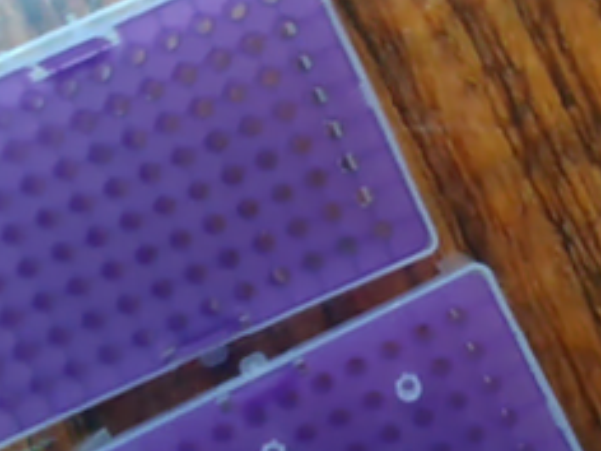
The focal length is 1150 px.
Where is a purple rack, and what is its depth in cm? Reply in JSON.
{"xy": [146, 194], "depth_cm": 27.4}
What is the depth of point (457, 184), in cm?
31.9
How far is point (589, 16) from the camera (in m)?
0.317
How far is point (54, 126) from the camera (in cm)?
27.4
